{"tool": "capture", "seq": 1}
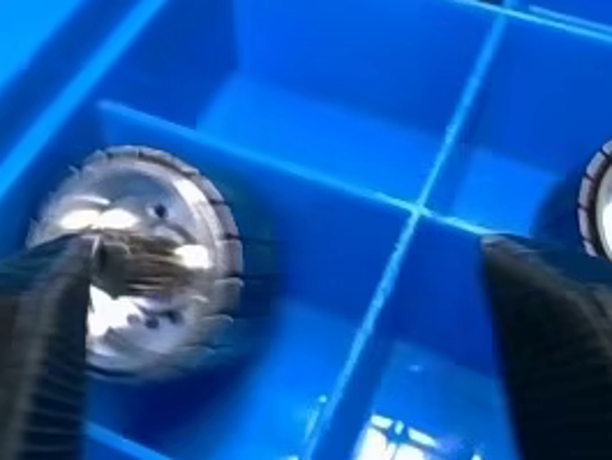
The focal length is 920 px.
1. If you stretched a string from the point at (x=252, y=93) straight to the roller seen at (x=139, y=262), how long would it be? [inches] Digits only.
2.4
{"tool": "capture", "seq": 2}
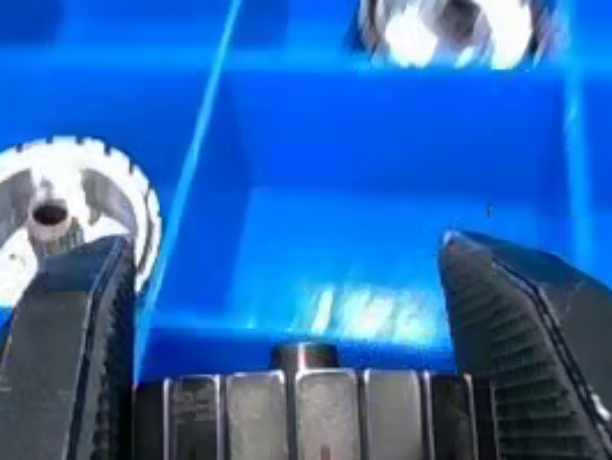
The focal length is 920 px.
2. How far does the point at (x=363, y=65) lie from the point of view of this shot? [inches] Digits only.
6.0
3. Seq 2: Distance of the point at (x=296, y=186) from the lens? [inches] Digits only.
6.8
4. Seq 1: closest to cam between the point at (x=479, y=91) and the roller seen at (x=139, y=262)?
roller seen at (x=139, y=262)
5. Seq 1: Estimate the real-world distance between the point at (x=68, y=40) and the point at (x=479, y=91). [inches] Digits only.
2.7
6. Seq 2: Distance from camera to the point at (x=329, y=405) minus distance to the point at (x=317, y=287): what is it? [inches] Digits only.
-3.3
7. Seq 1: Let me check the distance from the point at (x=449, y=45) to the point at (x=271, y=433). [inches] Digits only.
2.9
